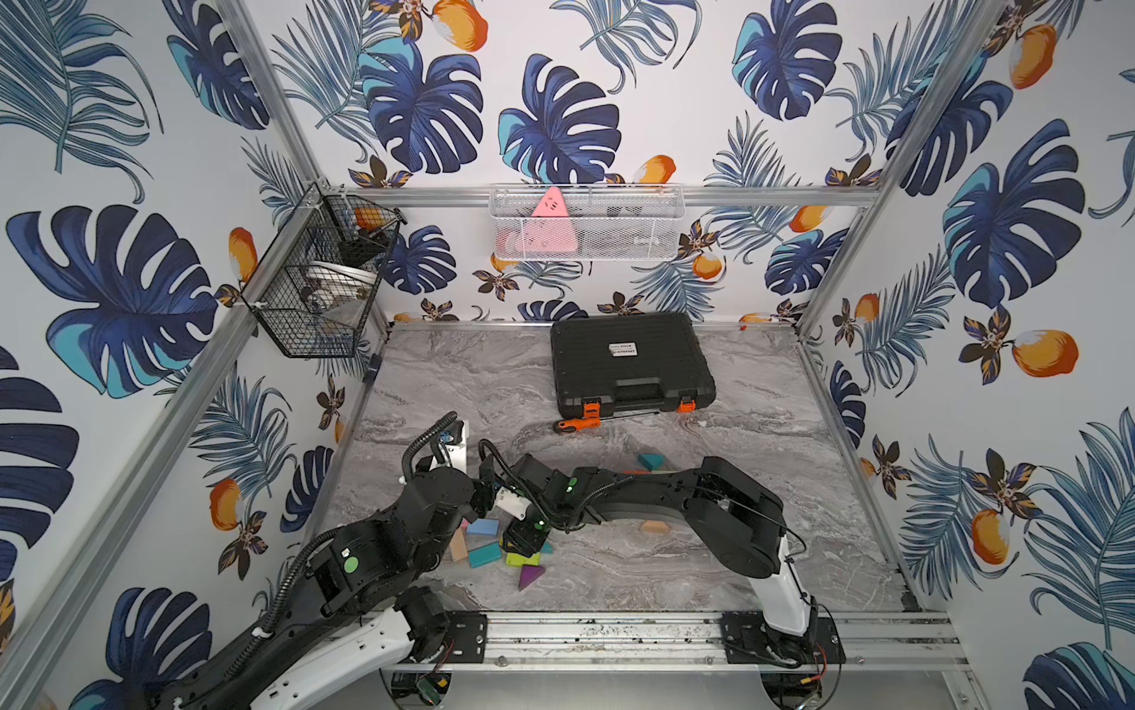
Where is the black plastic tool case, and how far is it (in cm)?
(607, 362), 108.5 cm
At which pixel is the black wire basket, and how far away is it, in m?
(310, 294), 0.849 m
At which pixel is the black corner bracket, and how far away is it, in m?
(376, 359), 1.163 m
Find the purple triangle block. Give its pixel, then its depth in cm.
(529, 574), 81.6 cm
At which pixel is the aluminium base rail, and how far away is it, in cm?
(516, 640), 77.1 cm
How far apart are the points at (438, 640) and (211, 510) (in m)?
0.399
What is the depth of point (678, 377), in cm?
103.0
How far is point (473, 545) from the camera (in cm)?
86.6
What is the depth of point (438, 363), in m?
1.163
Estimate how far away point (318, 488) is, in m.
0.975
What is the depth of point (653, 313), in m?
1.249
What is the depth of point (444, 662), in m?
0.725
